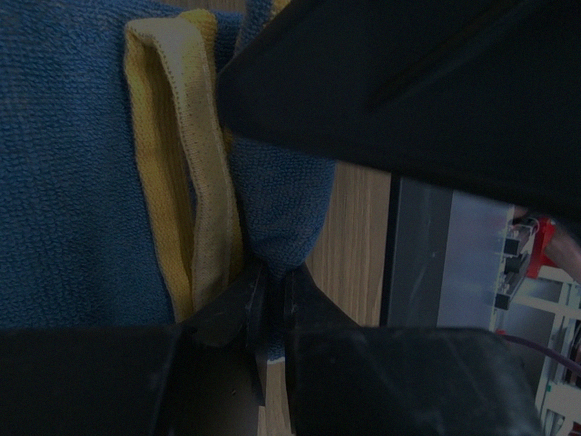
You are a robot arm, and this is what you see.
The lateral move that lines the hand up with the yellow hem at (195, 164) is 1 inch left.
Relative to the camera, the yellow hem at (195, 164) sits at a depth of 4 inches.
